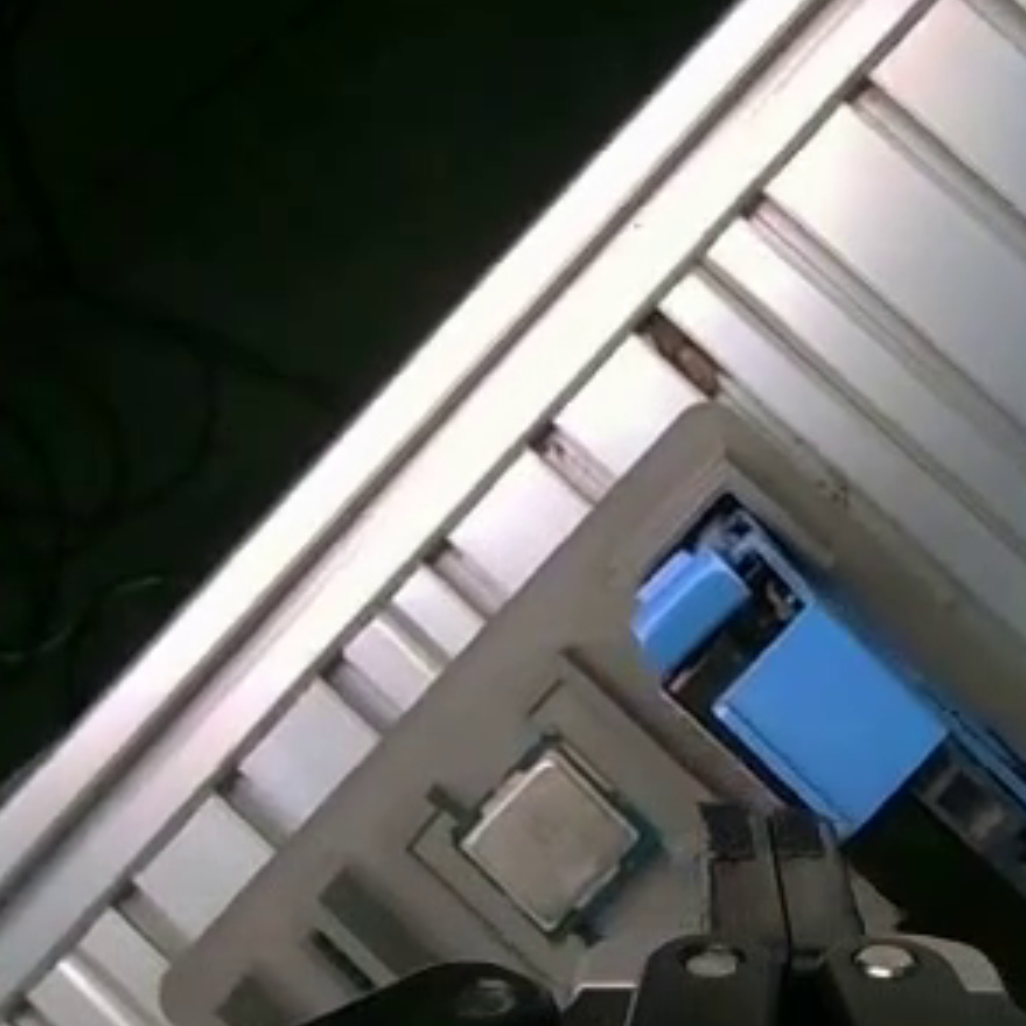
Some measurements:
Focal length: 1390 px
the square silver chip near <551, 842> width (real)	1.3 in
